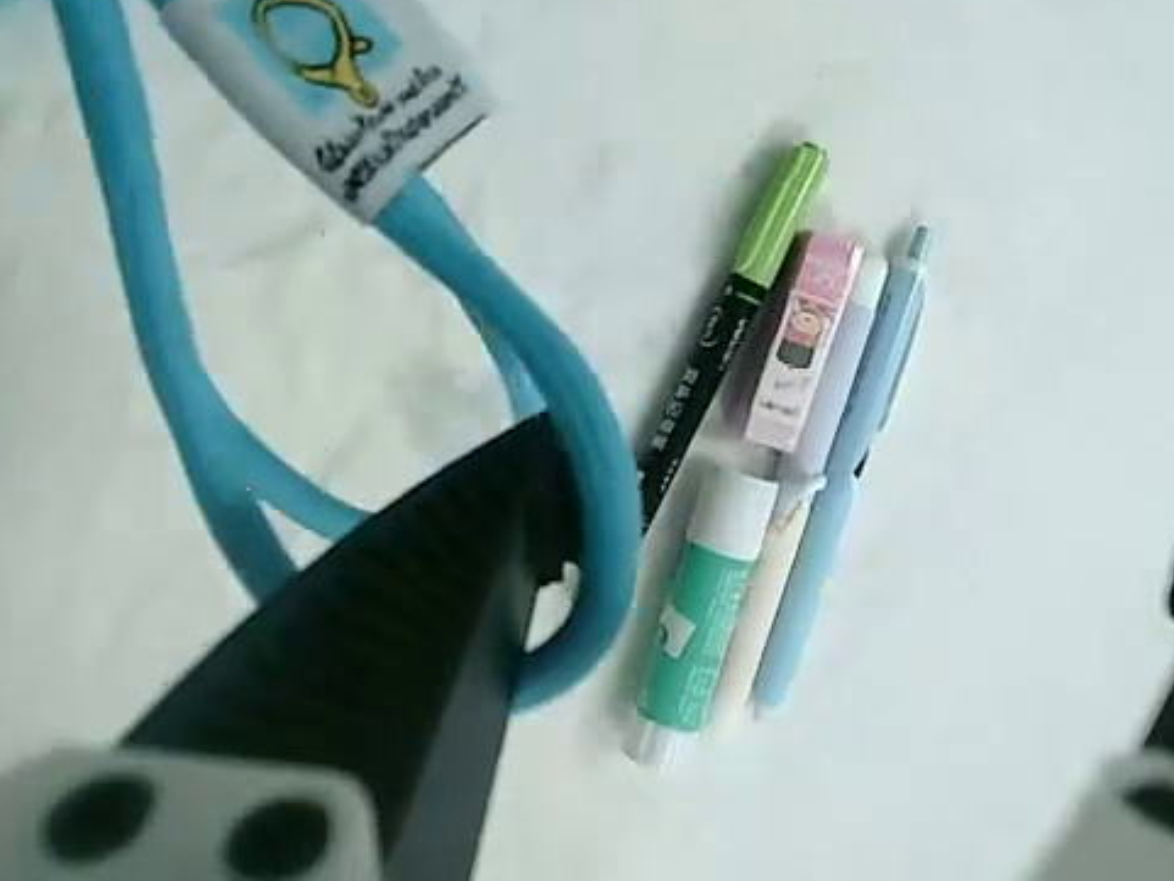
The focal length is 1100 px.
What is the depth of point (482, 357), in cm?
28.3
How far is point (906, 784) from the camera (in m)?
0.319
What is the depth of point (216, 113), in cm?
26.8
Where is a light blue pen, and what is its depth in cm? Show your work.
Location: (894, 325)
Edges: (766, 710), (929, 227)
Apparent size = sqrt((929 - 766)**2 + (710 - 227)**2) = 510 px
Physical size ~ 14.1 cm
Distance from the camera = focal length * physical size / apparent size = 1100 * 14.1 / 510 = 30.4 cm
